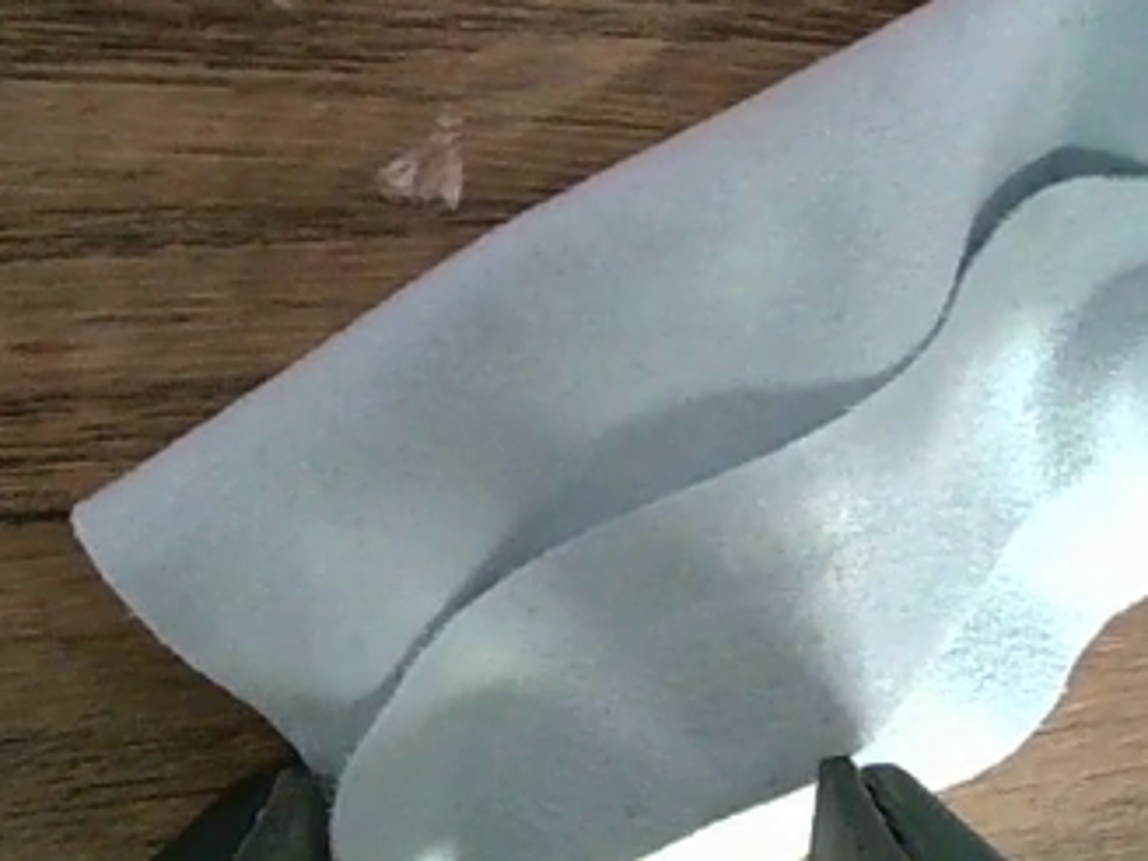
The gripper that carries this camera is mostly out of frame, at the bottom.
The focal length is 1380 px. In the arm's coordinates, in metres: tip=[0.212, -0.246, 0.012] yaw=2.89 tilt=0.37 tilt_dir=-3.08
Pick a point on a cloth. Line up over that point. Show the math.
Cloth: at (764, 460)
Going straight down, the gripper lands at: (568, 841)
Error right in the image ≈ 0.014 m
Error up in the image ≈ 0.027 m
Image right, in the arm's axes = (cos(yaw), sin(yaw)) = (cos(2.89), sin(2.89)) = (-0.969, 0.249)
Image up, in the arm's axes = (-sin(yaw), cos(yaw)) = (-0.249, -0.969)
Move = error right × image right + error up × image up = 0.014 × (-0.969, 0.249) + 0.027 × (-0.249, -0.969) = (-0.020, -0.023) m
New position = tip + move = (0.212, -0.246) + (-0.020, -0.023) = (0.192, -0.269) m
Length of the move = √((-0.020)² + (-0.023)²) = 0.030 m
Lined up to begin with (within 0.02 m)? 0.030 ≥ 0.02, so no
